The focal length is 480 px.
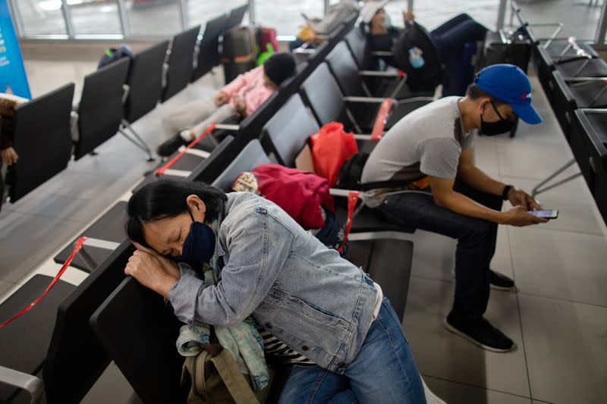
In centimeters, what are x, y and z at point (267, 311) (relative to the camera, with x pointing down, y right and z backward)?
(30, -10, -130)

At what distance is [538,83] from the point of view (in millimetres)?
5285

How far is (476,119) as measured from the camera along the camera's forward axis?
6.32 feet

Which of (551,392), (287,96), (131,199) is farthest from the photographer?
(287,96)

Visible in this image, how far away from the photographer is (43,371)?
130 cm

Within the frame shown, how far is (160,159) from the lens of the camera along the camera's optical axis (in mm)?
3988

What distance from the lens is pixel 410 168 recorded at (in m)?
2.12

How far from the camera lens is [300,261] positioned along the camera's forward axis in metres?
1.30

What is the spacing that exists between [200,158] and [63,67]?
209 inches

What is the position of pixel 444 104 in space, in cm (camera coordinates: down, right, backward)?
(-41, 58, -200)

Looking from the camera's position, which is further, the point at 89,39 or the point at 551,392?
the point at 89,39

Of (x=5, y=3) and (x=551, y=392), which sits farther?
(x=5, y=3)

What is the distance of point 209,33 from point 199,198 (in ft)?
13.0

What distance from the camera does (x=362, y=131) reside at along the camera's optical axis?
3252mm

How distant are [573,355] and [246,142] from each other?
5.59 ft

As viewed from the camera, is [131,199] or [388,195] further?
[388,195]

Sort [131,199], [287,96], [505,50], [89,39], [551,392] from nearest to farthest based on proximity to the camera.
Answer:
[131,199], [551,392], [287,96], [505,50], [89,39]

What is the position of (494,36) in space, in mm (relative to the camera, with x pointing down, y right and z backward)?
(-1354, 1562, -3939)

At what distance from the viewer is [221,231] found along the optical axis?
1.26 metres

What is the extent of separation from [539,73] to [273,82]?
2.04 meters

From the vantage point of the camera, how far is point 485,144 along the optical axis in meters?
3.97

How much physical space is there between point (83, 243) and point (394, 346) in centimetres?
131

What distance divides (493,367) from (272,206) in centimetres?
132
